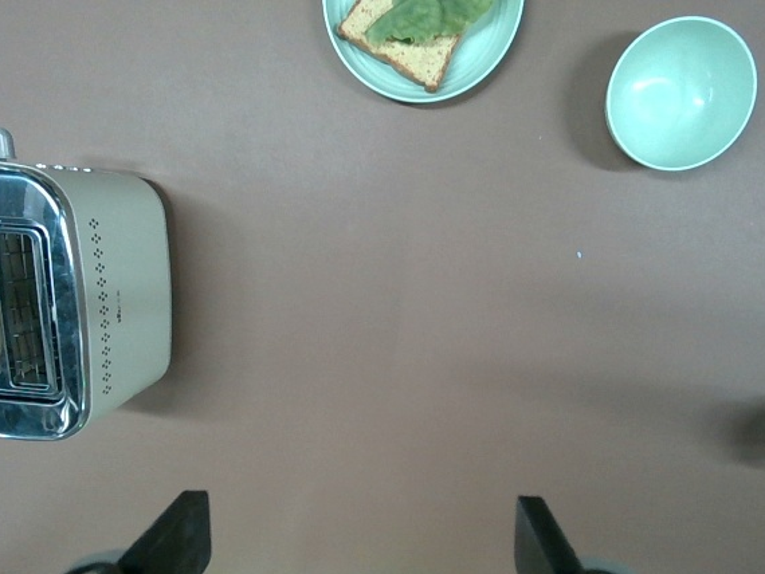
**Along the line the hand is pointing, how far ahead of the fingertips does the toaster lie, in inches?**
It's 11.3in.

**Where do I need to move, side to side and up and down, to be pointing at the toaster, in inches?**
Move the gripper 10.7in left and 4.4in up.

